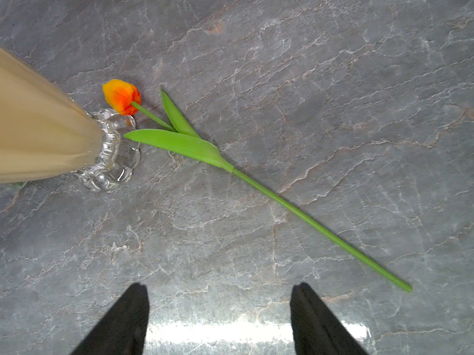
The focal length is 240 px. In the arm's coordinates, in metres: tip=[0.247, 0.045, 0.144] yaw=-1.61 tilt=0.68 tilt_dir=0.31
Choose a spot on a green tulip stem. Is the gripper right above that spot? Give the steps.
Green tulip stem: at (237, 173)
Spot straight below the gripper: (257, 245)
Offset right in the picture ≈ -0.016 m
Offset up in the picture ≈ 0.062 m
Picture right, in the arm's axes = (cos(yaw), sin(yaw)) = (cos(-1.61), sin(-1.61)) = (-0.039, -0.999)
Picture up, in the arm's axes = (-sin(yaw), cos(yaw)) = (0.999, -0.039)
Move = offset right × picture right + offset up × picture up = -0.016 × (-0.039, -0.999) + 0.062 × (0.999, -0.039) = (0.063, 0.014) m
Target = tip + move = (0.247, 0.045) + (0.063, 0.014) = (0.310, 0.059) m
Distance to move = √(0.063² + 0.014²) = 0.065 m
Lined up (within 0.02 m)? 0.065 ≥ 0.02, so no
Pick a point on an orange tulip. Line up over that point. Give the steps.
Orange tulip: at (122, 93)
Spot straight below the gripper: (257, 245)
Offset right in the picture ≈ -0.134 m
Offset up in the picture ≈ 0.140 m
Picture right, in the arm's axes = (cos(yaw), sin(yaw)) = (cos(-1.61), sin(-1.61)) = (-0.039, -0.999)
Picture up, in the arm's axes = (-sin(yaw), cos(yaw)) = (0.999, -0.039)
Move = offset right × picture right + offset up × picture up = -0.134 × (-0.039, -0.999) + 0.140 × (0.999, -0.039) = (0.145, 0.128) m
Target = tip + move = (0.247, 0.045) + (0.145, 0.128) = (0.392, 0.173) m
Distance to move = √(0.145² + 0.128²) = 0.193 m
Lined up before the move (within 0.02 m)? 0.193 ≥ 0.02, so no
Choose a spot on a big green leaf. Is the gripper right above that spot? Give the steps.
Big green leaf: at (184, 144)
Spot straight below the gripper: (257, 245)
Offset right in the picture ≈ -0.066 m
Offset up in the picture ≈ 0.087 m
Picture right, in the arm's axes = (cos(yaw), sin(yaw)) = (cos(-1.61), sin(-1.61)) = (-0.039, -0.999)
Picture up, in the arm's axes = (-sin(yaw), cos(yaw)) = (0.999, -0.039)
Move = offset right × picture right + offset up × picture up = -0.066 × (-0.039, -0.999) + 0.087 × (0.999, -0.039) = (0.089, 0.063) m
Target = tip + move = (0.247, 0.045) + (0.089, 0.063) = (0.336, 0.108) m
Distance to move = √(0.089² + 0.063²) = 0.109 m
Lined up (within 0.02 m)? 0.109 ≥ 0.02, so no
